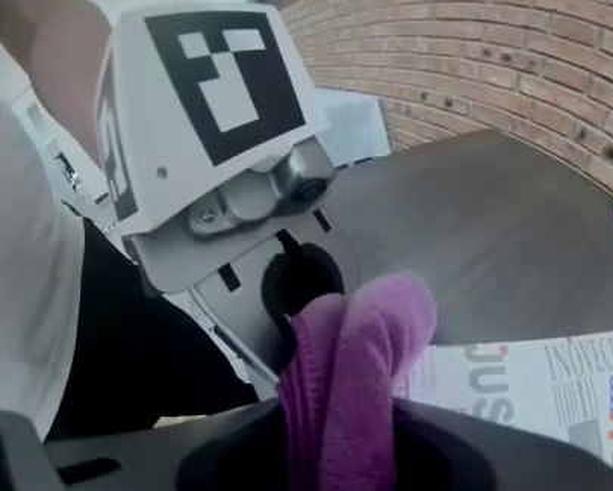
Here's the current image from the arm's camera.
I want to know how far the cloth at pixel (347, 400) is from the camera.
59 mm
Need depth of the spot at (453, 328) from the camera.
171 mm
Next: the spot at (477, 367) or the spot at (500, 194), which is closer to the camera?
The spot at (477, 367)
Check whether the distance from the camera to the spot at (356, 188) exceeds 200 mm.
Yep
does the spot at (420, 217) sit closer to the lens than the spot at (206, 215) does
Nope
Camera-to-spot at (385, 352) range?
79 mm
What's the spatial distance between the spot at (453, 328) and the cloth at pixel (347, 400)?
167 mm
